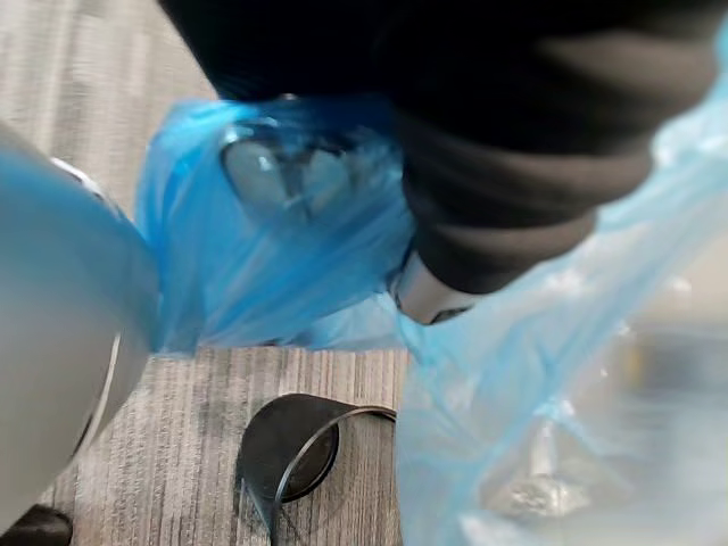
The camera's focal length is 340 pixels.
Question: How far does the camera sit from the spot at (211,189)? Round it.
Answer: It's 3 in away.

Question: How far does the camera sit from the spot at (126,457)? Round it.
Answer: It's 19 in away.

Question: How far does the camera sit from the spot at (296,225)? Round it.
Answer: It's 4 in away.

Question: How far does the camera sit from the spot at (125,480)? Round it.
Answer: It's 19 in away.

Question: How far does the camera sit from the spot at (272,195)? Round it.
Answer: It's 3 in away.

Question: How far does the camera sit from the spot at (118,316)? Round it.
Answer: It's 4 in away.

